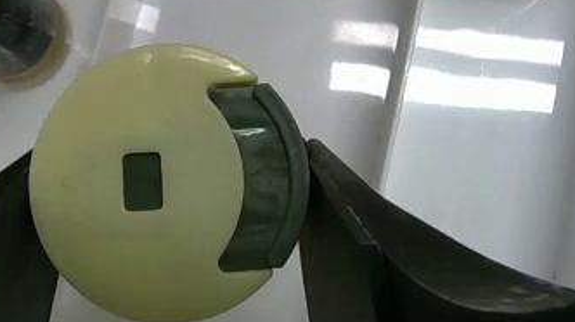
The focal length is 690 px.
* **true width of the cream-capped bottle at (134, 167):** 45 mm
* **the cream-capped bottle at (134, 167) z-depth:** 109 mm
